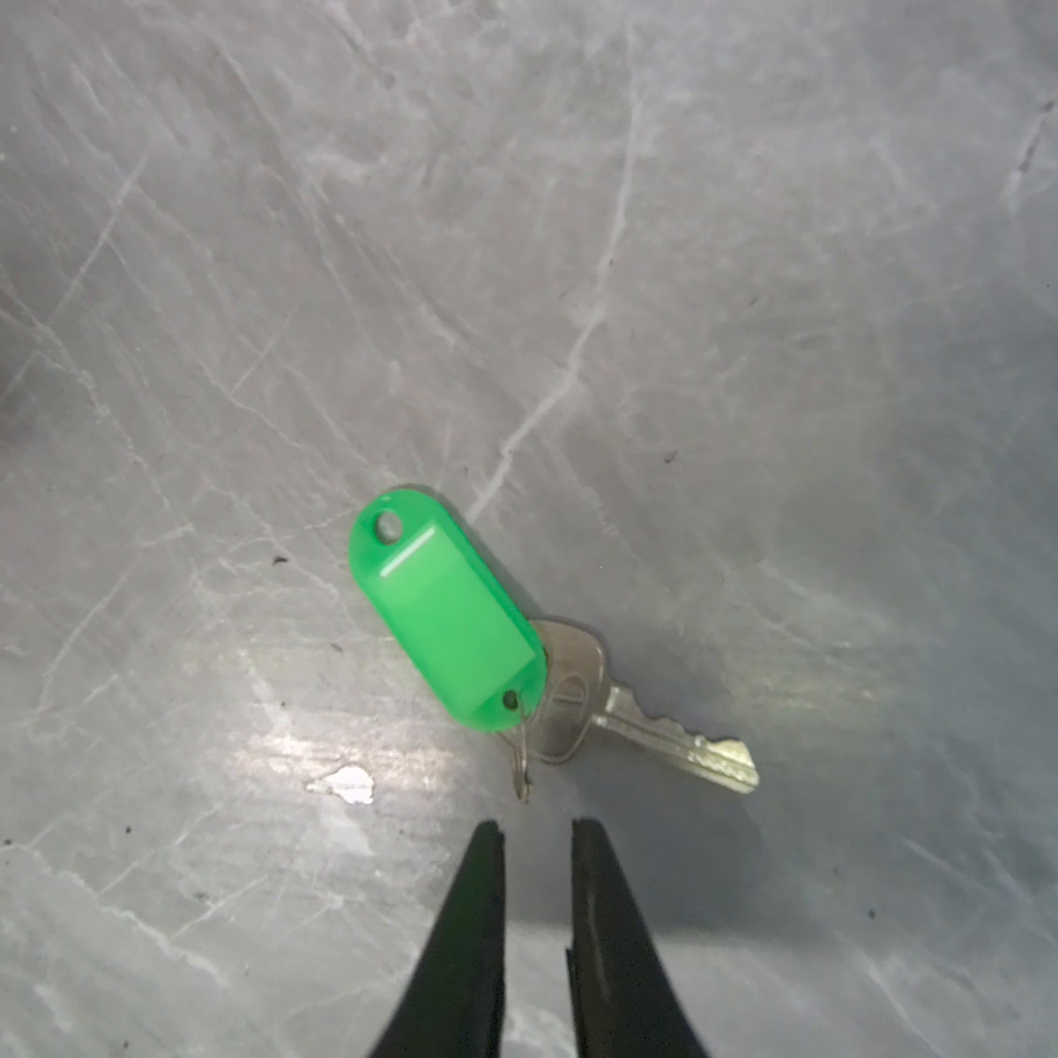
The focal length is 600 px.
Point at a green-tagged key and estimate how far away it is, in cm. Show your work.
Pixel: (454, 619)
Opposite edges: (369, 503), (525, 717)
Size in pixels = √((525 - 369)² + (717 - 503)²) = 265 px
True size ≈ 4.9 cm
Distance = focal length · true size / size in pixels = 600 · 4.9 / 265 = 11.1 cm
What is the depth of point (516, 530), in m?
0.12
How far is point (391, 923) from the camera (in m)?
0.12
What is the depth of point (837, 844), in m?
0.11
